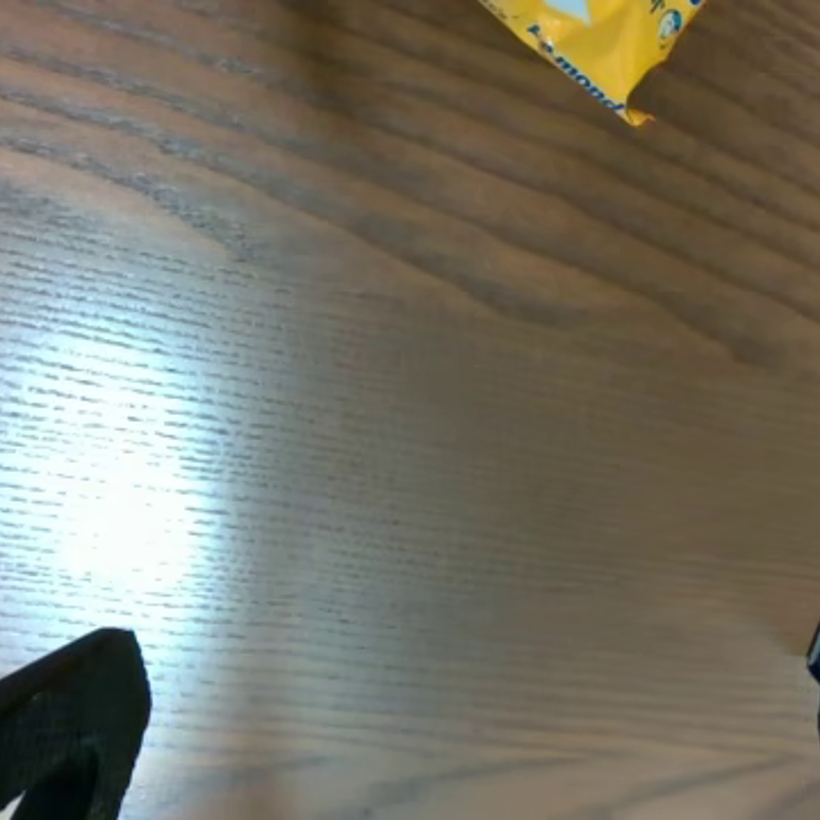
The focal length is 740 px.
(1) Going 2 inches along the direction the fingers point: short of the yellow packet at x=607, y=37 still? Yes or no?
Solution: Yes
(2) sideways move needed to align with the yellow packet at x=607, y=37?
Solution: Should be 1.2 inches to the right.
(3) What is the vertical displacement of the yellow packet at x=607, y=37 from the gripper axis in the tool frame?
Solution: Target offset 3.0 inches up.
